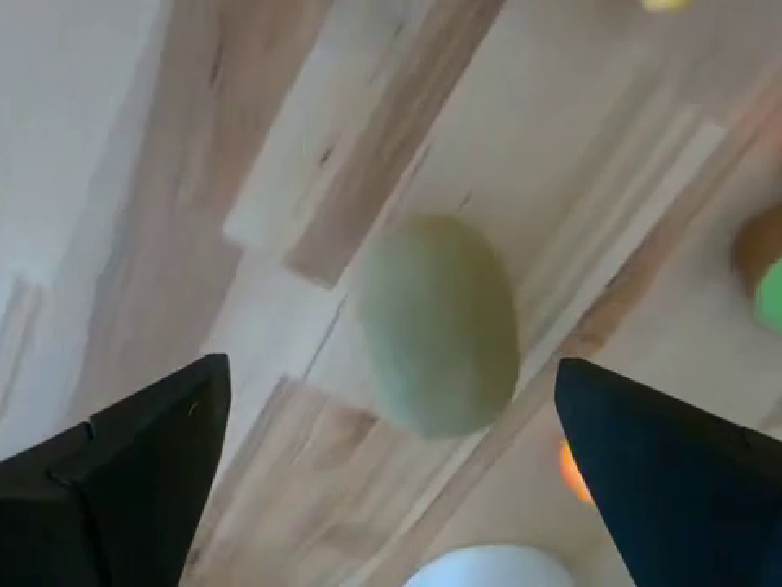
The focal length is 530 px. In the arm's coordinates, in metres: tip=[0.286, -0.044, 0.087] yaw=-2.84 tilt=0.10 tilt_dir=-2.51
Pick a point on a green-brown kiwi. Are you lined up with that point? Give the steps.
Green-brown kiwi: pixel (440, 326)
Where the gripper would land: (353, 278)
Gap right in the image: about 0.021 m
Gap up in the image: about -0.002 m
Image right, in the arm's axes = (cos(yaw), sin(yaw)) = (cos(-2.84), sin(-2.84)) = (-0.955, -0.297)
Image up, in the arm's axes = (-sin(yaw), cos(yaw)) = (0.297, -0.955)
Move = gap right * image right + gap up * image up = 0.021 * (-0.955, -0.297) + (-0.002) * (0.297, -0.955) = (-0.021, -0.004) m
New position = tip + move = (0.286, -0.044) + (-0.021, -0.004) = (0.265, -0.048) m
Length of the move = sqrt((-0.021)^2 + (-0.004)^2) = 0.021 m
Lined up (within 0.02 m)? 0.021 >= 0.02, so no
